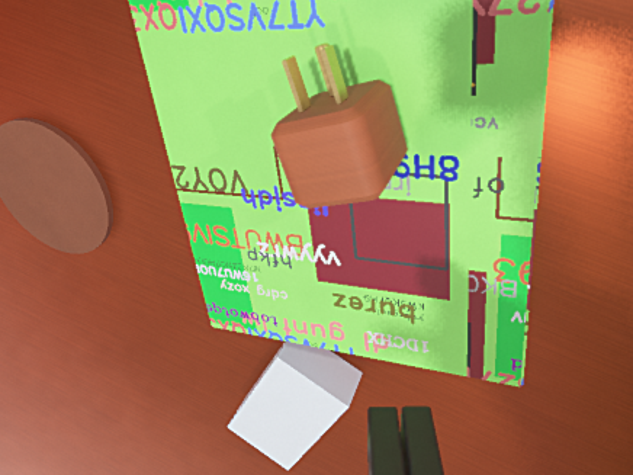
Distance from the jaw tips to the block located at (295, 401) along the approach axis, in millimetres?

about 130 millimetres

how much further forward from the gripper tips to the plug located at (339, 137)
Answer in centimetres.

about 6 centimetres

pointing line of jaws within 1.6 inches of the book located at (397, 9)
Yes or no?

no

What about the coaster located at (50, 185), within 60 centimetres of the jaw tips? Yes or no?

yes

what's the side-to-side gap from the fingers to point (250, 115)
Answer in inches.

2 inches left

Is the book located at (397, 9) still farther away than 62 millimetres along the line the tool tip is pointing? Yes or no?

yes

